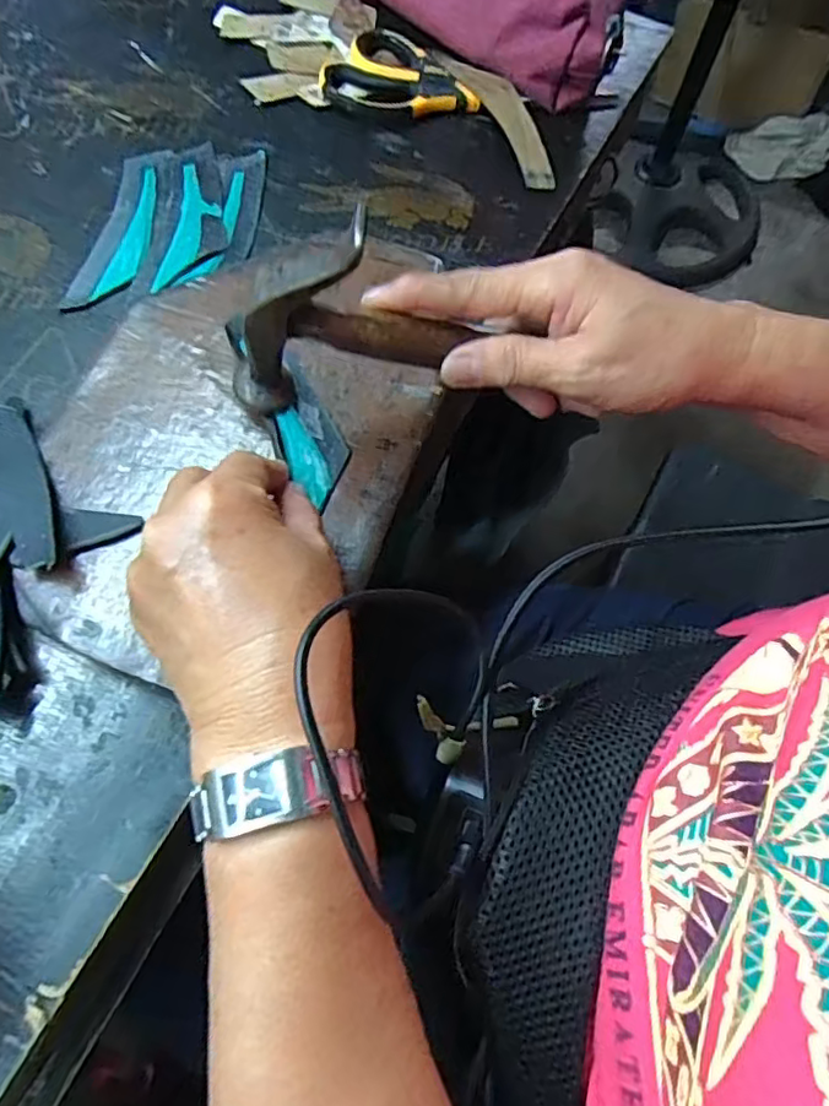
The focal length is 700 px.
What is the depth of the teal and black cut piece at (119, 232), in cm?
42.0
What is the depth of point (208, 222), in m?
0.427
